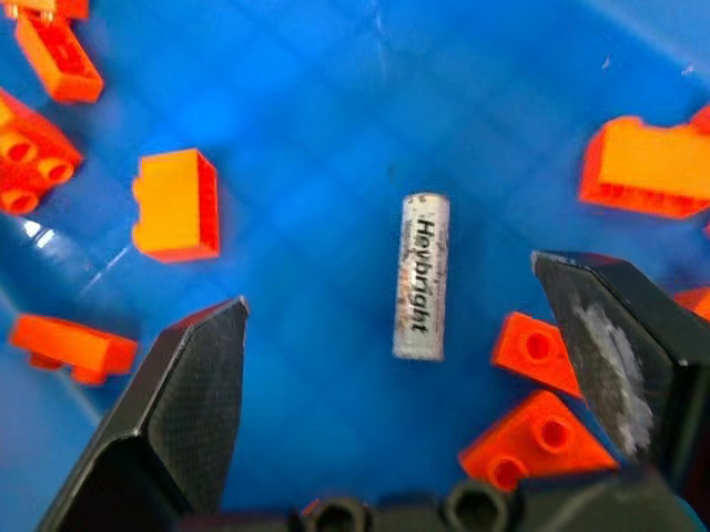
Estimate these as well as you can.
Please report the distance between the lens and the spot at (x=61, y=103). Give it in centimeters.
15.3 centimeters.

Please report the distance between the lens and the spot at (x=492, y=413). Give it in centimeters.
12.7 centimeters.

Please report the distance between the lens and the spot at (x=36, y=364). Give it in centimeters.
13.1 centimeters.

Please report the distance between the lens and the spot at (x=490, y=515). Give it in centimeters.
5.3 centimeters.

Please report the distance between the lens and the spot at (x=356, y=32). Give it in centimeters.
15.9 centimeters.

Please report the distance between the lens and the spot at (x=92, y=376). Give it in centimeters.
12.7 centimeters.

